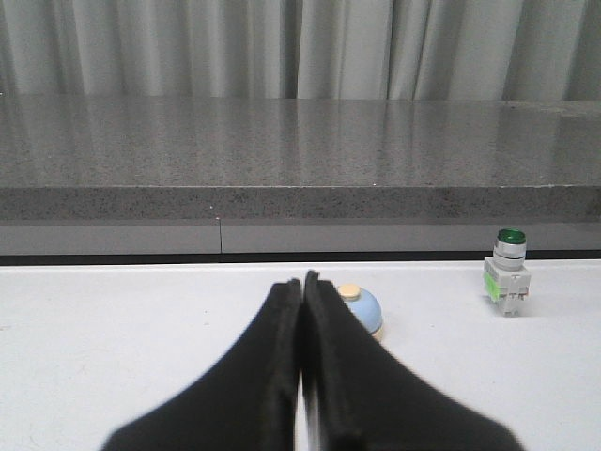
### If I'm looking through this camera, how far away is the bell? Not visible? Then just say "can't see it".
The bell is at a depth of 407 mm.

### Which of the surface at [187, 369] and the surface at [258, 75] is the camera farther from?
Between the surface at [187, 369] and the surface at [258, 75], the object deeper in the scene is the surface at [258, 75].

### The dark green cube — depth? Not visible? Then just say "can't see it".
can't see it

### depth check: the surface at [539, 67] vs the surface at [32, 271], which is farther
Between the surface at [539, 67] and the surface at [32, 271], the object deeper in the scene is the surface at [539, 67].

